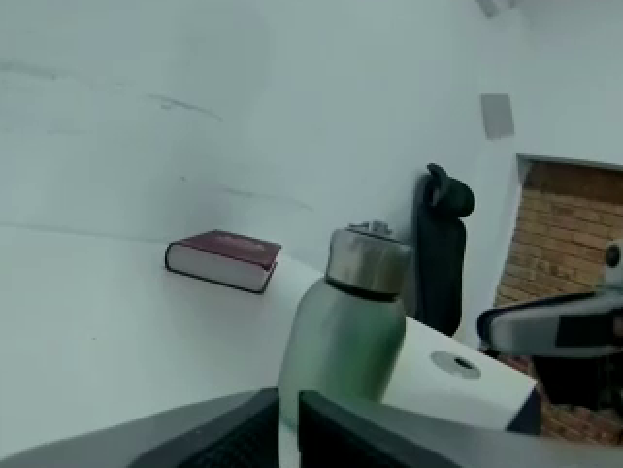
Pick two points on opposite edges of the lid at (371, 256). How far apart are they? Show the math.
Real size ≈ 4.7 cm
Edge pixels: (330, 247), (407, 264)
Apparent size = √((407 - 330)² + (264 - 247)²) = 79 px
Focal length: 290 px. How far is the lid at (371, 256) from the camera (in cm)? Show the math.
Distance from the camera = focal length · real size / apparent size = 290 · 4.7 / 79 = 17.3 cm
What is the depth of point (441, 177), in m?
0.926
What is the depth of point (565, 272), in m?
1.145
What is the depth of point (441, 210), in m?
0.996
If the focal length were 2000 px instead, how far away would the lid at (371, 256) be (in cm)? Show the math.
Distance from the camera = focal length · real size / apparent size = 2000 · 4.7 / 79 = 119.0 cm
